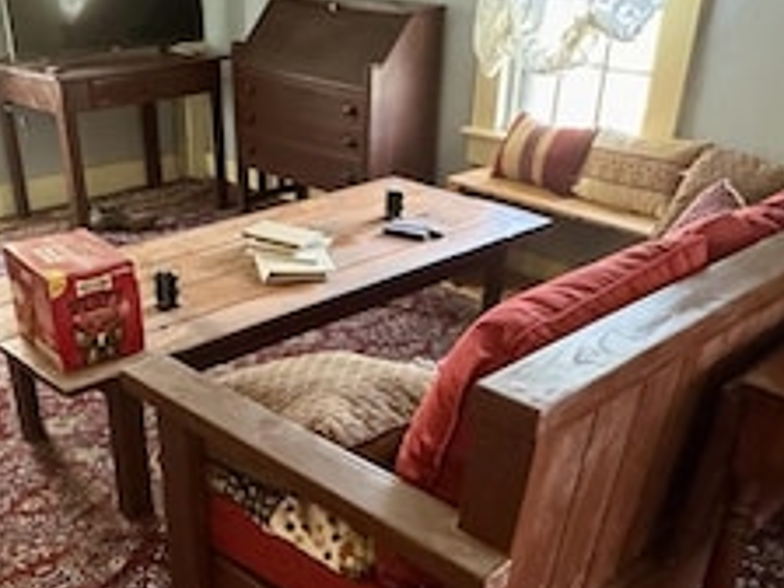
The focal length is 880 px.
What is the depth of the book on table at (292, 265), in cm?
231.1
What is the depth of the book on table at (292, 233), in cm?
243.9
